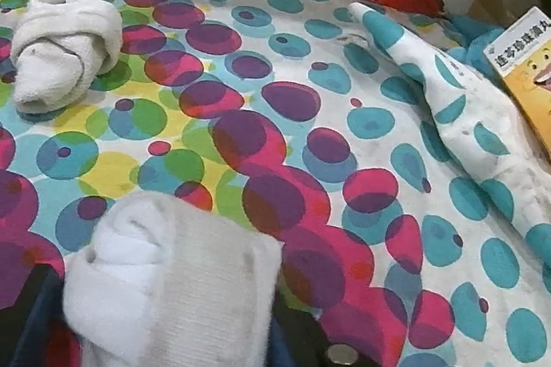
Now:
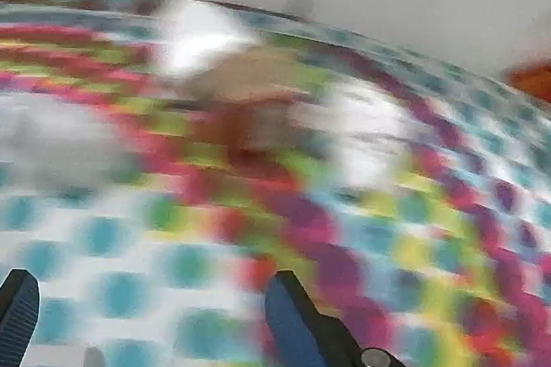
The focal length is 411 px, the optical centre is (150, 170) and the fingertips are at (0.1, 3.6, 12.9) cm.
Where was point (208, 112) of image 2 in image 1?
out of view
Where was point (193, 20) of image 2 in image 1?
out of view
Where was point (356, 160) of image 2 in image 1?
[30, 67]
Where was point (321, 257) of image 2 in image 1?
out of view
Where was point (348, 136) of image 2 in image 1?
[28, 44]
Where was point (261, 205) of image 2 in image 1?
out of view
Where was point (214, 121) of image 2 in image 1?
out of view
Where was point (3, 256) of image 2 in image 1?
out of view
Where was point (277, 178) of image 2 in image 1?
out of view
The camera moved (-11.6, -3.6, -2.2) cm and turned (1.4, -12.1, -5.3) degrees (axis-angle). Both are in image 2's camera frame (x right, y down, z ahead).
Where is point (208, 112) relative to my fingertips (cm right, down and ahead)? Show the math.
In image 1: out of view, so can't triangulate
Estimated depth ≈ 23.6 cm
Right of the camera = (x − centre x) × depth ÷ focal length = (208 − 150) × 23.6 ÷ 411 = 3.3 cm
Down from the camera = (y − centre y) × depth ÷ focal length = (112 − 170) × 23.6 ÷ 411 = -3.3 cm
Offset = (right, down, depth) − fingertips = (3.3, -3.3, 23.6) − (0.1, 3.6, 12.9) = (3.2, -6.9, 10.7) cm
Is that point where the fingertips would close? no
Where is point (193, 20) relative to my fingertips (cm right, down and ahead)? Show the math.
In image 1: out of view, so can't triangulate
Estimated depth ≈ 24.3 cm
Right of the camera ≈ 2.6 cm
Down from the camera ≈ -9.3 cm
Offset = (right, down, depth) − fingertips = (2.6, -9.3, 24.3) − (0.1, 3.6, 12.9) = (2.5, -12.9, 11.4) cm
Is that point where the fingertips would close? no
